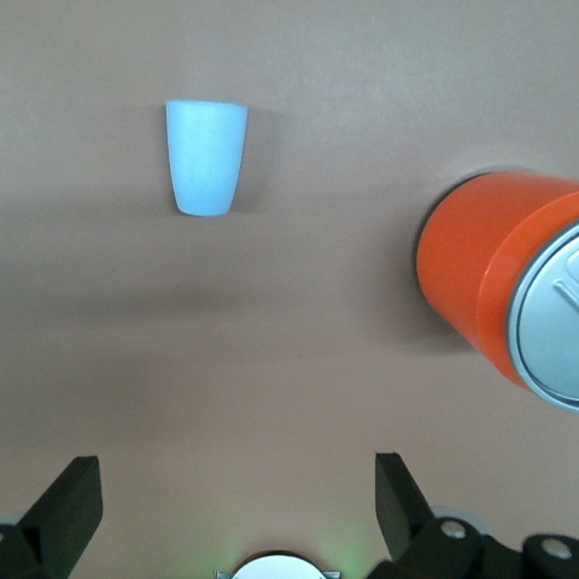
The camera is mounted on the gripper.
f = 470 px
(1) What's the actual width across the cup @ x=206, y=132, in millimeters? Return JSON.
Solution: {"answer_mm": 70}
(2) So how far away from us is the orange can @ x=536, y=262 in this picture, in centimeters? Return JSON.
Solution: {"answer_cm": 32.3}
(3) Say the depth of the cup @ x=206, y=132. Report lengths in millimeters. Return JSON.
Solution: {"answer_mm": 430}
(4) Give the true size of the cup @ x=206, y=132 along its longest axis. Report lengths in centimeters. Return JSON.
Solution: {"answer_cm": 10.7}
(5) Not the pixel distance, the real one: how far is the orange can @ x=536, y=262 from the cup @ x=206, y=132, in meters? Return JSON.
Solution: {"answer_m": 0.295}
